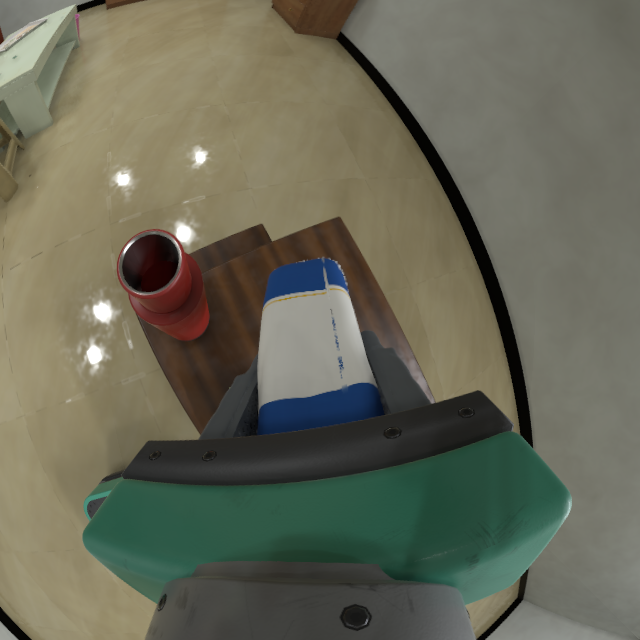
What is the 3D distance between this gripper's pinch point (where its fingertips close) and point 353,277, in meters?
0.360

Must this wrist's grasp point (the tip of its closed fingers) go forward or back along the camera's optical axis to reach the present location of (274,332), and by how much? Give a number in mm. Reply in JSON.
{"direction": "back", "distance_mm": 42}

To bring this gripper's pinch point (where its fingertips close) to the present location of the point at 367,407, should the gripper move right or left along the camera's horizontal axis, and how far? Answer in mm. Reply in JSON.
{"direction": "right", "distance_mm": 19}

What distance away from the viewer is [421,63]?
1162 mm

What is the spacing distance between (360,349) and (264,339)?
0.166 feet

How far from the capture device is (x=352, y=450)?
6.0cm

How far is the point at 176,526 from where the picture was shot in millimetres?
41

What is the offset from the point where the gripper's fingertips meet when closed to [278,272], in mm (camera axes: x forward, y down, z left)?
(6, -59, 28)

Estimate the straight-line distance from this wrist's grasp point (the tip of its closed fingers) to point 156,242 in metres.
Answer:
0.155

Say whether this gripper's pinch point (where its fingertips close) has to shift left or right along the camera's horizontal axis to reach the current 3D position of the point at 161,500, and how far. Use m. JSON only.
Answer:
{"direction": "left", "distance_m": 0.037}

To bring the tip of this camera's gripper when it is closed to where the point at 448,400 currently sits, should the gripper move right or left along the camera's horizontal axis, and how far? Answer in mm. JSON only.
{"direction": "right", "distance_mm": 38}

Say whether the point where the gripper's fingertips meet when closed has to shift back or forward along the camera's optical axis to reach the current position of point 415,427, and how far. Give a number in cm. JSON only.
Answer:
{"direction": "back", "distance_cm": 12.1}

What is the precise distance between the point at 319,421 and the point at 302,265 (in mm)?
121

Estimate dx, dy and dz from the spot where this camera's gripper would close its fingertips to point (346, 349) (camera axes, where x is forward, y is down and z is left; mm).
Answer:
(-60, -12, -14)

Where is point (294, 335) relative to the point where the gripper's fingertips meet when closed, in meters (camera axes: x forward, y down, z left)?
(-0.046, -0.017, 0.012)

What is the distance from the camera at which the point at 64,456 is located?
62.5 cm

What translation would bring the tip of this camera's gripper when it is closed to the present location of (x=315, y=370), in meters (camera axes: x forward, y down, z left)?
(-0.064, -0.003, 0.001)

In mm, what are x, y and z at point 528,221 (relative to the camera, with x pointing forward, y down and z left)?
(1128, -542, -1146)

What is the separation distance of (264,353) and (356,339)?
46mm

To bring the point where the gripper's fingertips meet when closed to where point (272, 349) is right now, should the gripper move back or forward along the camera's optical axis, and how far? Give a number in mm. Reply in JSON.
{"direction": "back", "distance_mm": 52}
